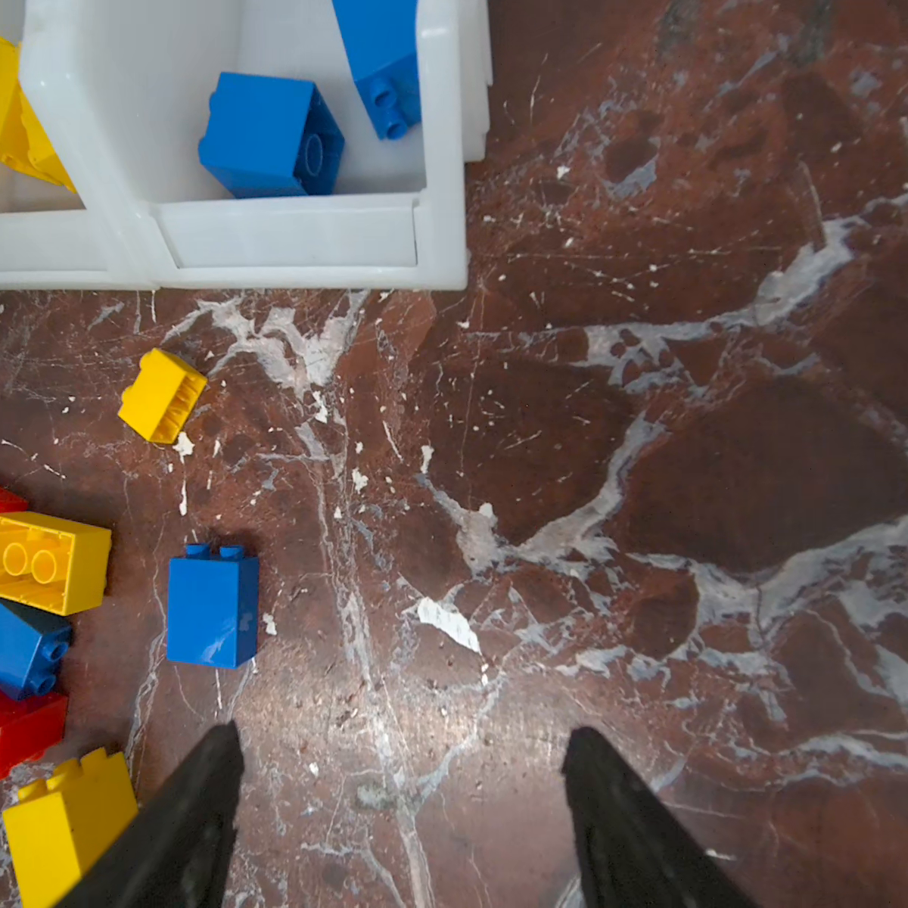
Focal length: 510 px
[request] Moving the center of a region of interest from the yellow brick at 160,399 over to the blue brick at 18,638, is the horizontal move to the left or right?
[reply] Left
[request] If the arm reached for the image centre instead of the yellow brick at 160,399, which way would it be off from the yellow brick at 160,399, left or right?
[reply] Right
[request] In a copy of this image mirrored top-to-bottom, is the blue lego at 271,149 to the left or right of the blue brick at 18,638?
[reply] Right
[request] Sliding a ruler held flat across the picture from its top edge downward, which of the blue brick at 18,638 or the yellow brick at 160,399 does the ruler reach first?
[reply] The yellow brick
